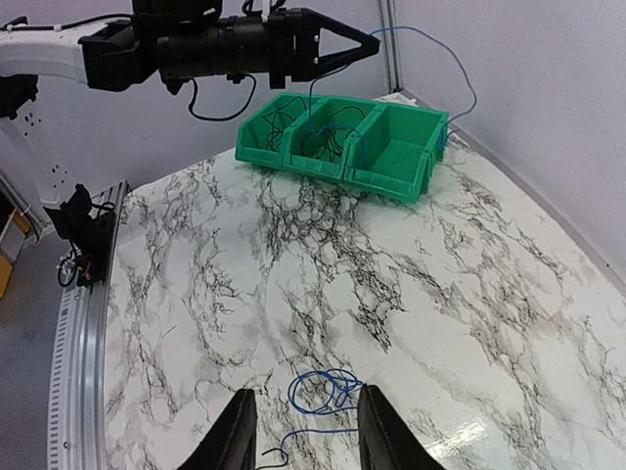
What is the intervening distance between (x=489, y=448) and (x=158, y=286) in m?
0.498

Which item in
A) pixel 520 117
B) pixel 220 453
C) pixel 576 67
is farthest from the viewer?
pixel 520 117

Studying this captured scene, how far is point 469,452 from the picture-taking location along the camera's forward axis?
0.840 feet

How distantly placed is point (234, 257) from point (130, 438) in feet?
0.992

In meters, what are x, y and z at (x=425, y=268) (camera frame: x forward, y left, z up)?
(0.416, -0.157, -0.047)

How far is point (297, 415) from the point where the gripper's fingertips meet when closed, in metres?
0.274

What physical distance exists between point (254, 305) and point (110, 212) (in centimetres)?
45.5

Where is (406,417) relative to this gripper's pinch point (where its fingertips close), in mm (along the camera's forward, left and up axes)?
(206, -103, -137)

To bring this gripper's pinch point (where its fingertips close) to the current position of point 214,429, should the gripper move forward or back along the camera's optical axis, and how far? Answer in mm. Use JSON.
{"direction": "back", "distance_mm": 23}

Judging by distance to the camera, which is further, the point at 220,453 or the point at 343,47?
the point at 343,47

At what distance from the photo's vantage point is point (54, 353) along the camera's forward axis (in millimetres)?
445

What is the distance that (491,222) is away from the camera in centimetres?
43.8

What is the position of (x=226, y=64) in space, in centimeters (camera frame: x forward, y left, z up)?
(26.8, 6.9, 14.9)

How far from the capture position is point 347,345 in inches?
14.63

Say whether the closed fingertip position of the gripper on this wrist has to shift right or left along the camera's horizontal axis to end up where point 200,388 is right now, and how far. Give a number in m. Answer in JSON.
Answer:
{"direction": "left", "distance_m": 0.129}

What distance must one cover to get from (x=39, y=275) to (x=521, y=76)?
3.313 feet

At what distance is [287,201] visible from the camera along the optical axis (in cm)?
56.3

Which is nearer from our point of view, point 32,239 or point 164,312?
point 164,312

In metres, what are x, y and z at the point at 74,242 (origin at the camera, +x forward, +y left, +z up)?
(0.548, 0.444, -0.019)

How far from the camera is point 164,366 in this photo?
39.6cm

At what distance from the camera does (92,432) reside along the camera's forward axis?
341 mm

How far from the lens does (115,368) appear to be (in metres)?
0.406

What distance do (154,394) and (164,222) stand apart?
1.094ft

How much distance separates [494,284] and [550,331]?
95 millimetres

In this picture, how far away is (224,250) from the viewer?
518mm

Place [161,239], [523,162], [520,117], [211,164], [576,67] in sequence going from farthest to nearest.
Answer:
1. [211,164]
2. [161,239]
3. [523,162]
4. [520,117]
5. [576,67]

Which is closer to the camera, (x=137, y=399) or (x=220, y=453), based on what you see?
(x=220, y=453)
